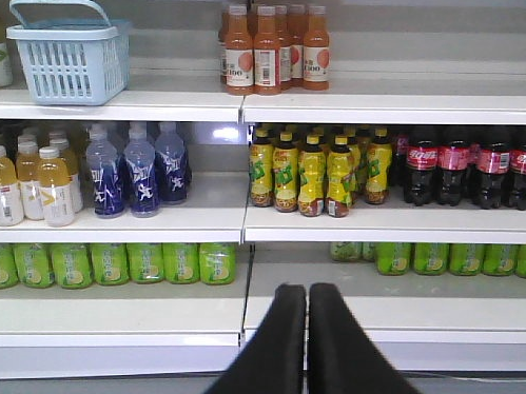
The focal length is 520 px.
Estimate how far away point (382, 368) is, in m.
0.08
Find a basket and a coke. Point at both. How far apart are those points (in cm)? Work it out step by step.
Basket: at (70, 51), depth ≈ 104.4 cm
Coke: at (481, 167), depth ≈ 135.5 cm
Difference across the image ≈ 94.9 cm
Depth difference = 135.5 - 104.4 = 31.1 cm
Straight-line distance = sqrt(difference across the image^2 + depth difference^2) = sqrt(94.9^2 + 31.1^2) = 99.9 cm
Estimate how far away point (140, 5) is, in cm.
138.4
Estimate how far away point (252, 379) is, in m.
0.08
